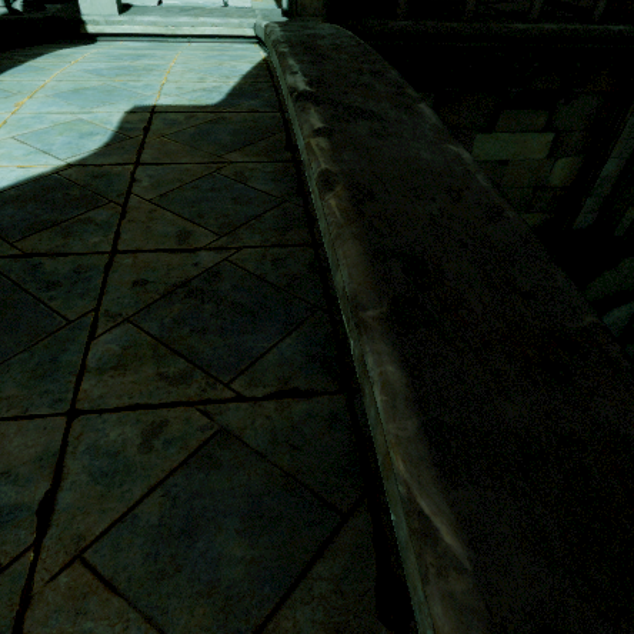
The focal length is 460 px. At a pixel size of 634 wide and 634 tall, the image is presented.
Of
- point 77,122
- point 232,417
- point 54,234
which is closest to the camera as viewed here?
point 232,417

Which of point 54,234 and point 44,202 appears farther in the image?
point 44,202

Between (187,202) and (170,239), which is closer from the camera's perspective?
(170,239)

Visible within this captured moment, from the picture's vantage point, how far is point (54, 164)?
240 cm

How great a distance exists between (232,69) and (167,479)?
3.83 metres

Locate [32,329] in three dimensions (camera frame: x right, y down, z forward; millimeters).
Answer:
(-1062, 40, 1666)

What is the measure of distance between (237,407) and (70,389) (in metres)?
0.57

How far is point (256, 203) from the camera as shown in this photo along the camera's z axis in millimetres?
2297

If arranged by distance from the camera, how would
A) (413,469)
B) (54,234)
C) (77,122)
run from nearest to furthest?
(413,469), (54,234), (77,122)

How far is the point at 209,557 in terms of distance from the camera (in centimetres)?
127

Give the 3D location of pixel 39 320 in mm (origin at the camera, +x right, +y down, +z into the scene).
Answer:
(-1055, 8, 1695)

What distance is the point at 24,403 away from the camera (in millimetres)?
1486

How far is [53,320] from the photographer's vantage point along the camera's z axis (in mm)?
1700

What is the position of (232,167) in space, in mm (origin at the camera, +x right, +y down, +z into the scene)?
(-490, -862, 2519)

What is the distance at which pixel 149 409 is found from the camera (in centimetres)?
152

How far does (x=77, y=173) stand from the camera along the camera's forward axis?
2362 millimetres

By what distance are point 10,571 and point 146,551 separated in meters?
0.33

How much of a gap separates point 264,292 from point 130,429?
726mm

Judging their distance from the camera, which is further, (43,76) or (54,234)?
(43,76)

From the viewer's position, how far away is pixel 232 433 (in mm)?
1494

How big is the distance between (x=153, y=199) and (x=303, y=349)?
3.91 ft

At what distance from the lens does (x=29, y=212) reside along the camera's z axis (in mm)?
2106

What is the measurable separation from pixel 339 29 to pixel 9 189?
3.35 metres
